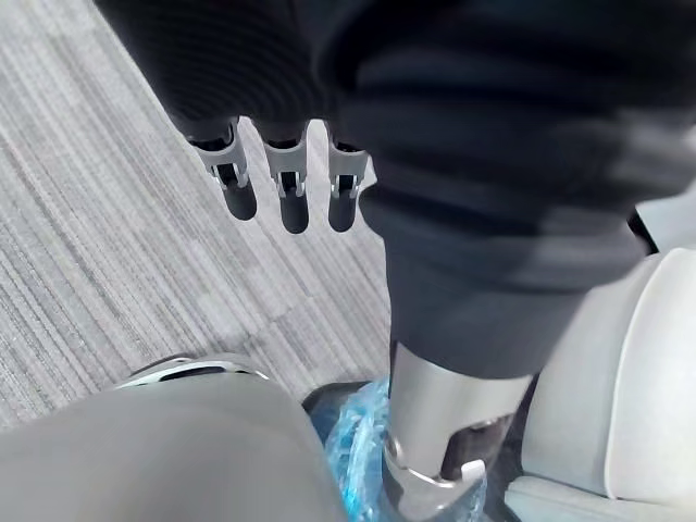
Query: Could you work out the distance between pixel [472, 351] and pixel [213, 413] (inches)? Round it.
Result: 7 inches
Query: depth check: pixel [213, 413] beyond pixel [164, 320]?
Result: nope
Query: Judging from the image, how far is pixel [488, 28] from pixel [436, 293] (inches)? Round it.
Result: 2 inches
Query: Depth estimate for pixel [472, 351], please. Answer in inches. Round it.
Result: 3 inches
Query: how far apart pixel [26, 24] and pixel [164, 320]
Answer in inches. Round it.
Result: 22 inches
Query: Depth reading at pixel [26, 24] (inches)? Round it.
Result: 21 inches
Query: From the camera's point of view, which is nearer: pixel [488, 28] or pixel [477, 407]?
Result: pixel [488, 28]
